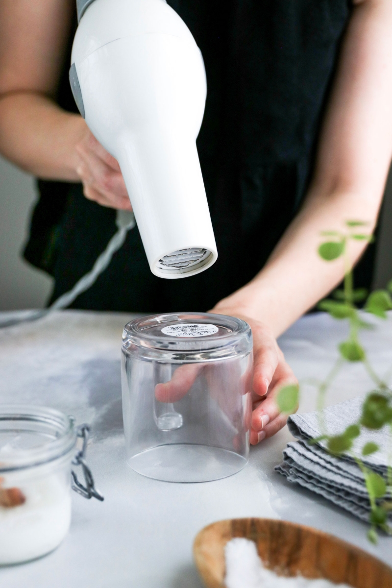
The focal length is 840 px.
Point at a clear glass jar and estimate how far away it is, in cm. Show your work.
Position in the image: (187, 395)
Edges: (186, 481), (187, 312)
Apparent span = √((187 - 186)² + (481 - 312)²) = 169 px
True span ≈ 11.2 cm
Depth = focal length · true span / apparent span = 840 · 11.2 / 169 = 55.7 cm
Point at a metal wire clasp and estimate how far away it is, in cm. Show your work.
Position in the image: (85, 469)
Edges: (80, 424), (87, 497)
Apparent span = √((87 - 80)² + (497 - 424)²) = 73 px
True span ≈ 4.2 cm
Depth = focal length · true span / apparent span = 840 · 4.2 / 73 = 48.3 cm
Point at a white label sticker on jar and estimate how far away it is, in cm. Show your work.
Position in the image: (190, 330)
Edges: (161, 330), (218, 329)
Apparent span = √((218 - 161)² + (330 - 329)²) = 57 px
True span ≈ 3.8 cm
Depth = focal length · true span / apparent span = 840 · 3.8 / 57 = 56.0 cm
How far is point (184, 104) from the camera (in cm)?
54.5
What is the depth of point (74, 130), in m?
0.80
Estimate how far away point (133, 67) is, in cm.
52.9
